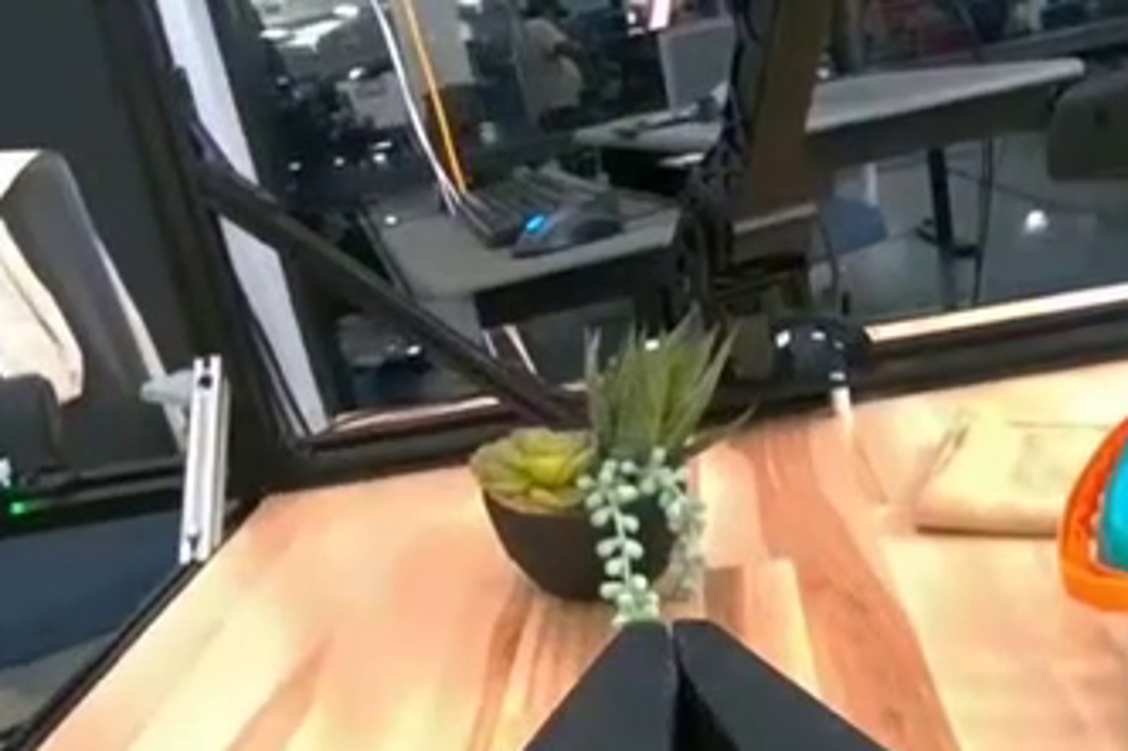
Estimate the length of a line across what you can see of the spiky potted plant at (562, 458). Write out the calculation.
Actual size ≈ 10.1 cm
Endpoints: (485, 448), (687, 474)
Size in pixels = √((687 − 485)² + (474 − 448)²) = 204 px
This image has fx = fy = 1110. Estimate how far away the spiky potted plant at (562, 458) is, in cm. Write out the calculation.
Distance = focal length × actual size / size in pixels = 1110 × 10.1 / 204 = 55.0 cm
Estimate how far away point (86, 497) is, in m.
0.85
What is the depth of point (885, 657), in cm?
45.3
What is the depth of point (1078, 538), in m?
0.34
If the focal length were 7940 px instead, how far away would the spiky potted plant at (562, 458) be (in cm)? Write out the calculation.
Distance = focal length × actual size / size in pixels = 7940 × 10.1 / 204 = 393.1 cm
